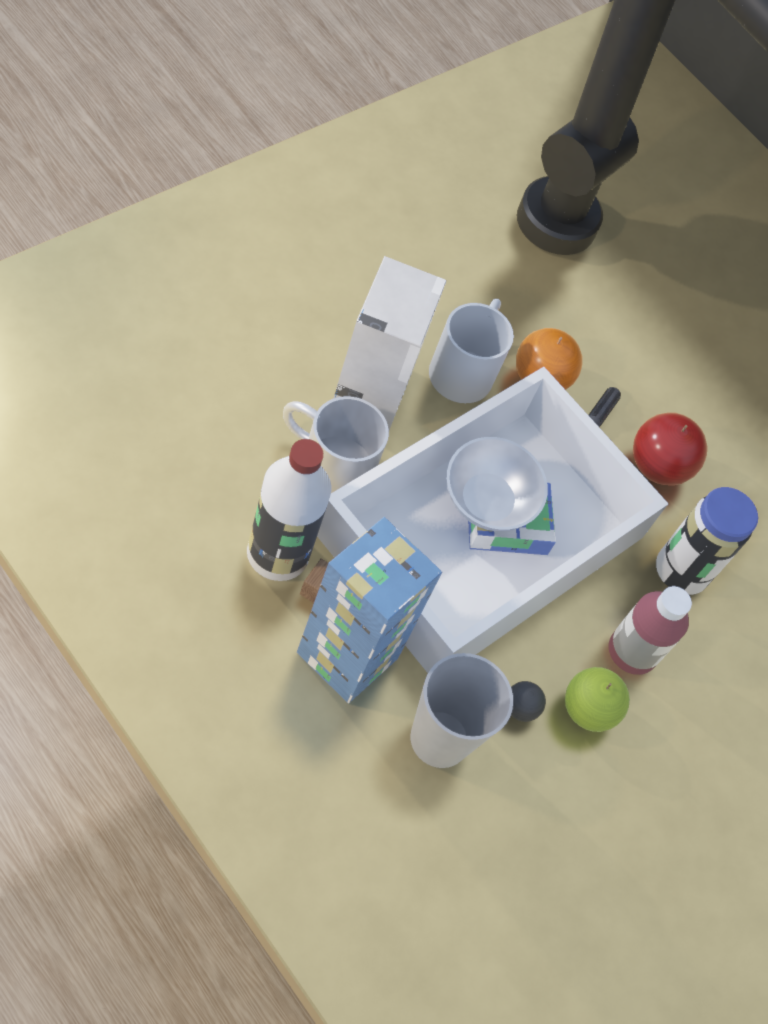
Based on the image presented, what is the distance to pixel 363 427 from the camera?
4.910ft

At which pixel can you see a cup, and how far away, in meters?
(461, 708), 1.376 meters

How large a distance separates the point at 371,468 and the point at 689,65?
0.839m

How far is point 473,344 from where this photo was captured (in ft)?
5.259

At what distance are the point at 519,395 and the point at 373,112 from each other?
477 millimetres

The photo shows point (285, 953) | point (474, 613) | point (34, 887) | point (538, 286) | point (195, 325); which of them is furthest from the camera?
point (34, 887)

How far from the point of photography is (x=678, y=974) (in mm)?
1316

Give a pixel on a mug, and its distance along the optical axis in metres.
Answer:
[477, 339], 1.594 metres

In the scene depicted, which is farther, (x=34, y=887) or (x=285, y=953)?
(x=34, y=887)

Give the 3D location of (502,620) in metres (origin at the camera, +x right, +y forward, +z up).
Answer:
(0.115, 1.382, -0.105)

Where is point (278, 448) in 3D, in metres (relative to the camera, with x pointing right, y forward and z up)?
(-0.112, 1.507, 0.067)

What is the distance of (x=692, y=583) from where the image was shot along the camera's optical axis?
58.64 inches

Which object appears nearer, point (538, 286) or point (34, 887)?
point (538, 286)

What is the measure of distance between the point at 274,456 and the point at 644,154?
686mm

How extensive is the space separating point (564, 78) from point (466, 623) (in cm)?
81.7

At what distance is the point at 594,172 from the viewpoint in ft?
5.204

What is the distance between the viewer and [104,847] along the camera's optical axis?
2.107 meters

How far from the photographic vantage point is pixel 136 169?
274.4 centimetres

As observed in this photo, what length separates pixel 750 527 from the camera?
1.412 meters
